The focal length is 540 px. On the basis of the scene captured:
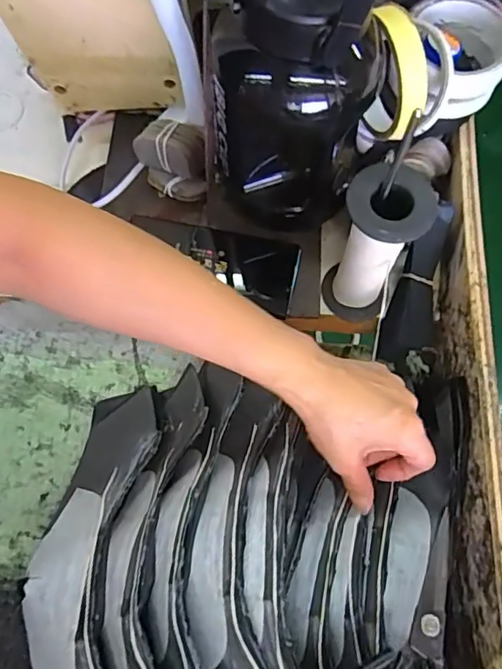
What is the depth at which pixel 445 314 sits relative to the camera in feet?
1.510

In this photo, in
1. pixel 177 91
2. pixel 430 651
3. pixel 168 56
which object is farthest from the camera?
pixel 177 91

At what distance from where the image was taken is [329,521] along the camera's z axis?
1.272 feet

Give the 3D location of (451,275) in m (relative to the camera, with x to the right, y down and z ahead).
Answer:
(0.170, -0.047, 0.443)

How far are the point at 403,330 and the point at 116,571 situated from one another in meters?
0.288

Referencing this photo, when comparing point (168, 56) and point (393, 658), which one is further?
point (168, 56)

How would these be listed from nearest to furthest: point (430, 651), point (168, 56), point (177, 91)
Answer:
1. point (430, 651)
2. point (168, 56)
3. point (177, 91)

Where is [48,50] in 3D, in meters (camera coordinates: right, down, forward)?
(-0.171, -0.241, 0.480)

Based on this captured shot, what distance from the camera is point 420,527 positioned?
390 mm

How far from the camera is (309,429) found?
0.358 m

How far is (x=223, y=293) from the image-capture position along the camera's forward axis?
1.128 feet

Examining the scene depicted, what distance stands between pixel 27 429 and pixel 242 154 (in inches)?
12.03

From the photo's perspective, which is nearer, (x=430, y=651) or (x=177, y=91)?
(x=430, y=651)

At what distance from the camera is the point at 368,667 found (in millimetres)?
317

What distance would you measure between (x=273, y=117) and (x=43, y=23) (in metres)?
0.220

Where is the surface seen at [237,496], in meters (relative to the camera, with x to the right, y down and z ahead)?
(-0.008, 0.110, 0.357)

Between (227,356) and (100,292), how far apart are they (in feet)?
0.278

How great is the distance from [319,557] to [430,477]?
0.111 m

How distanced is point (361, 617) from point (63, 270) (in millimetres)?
298

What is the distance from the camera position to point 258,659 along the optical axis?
1.051 feet

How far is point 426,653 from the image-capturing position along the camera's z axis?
316 millimetres

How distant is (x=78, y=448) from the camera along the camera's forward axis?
46.6 cm

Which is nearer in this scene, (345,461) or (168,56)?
(345,461)
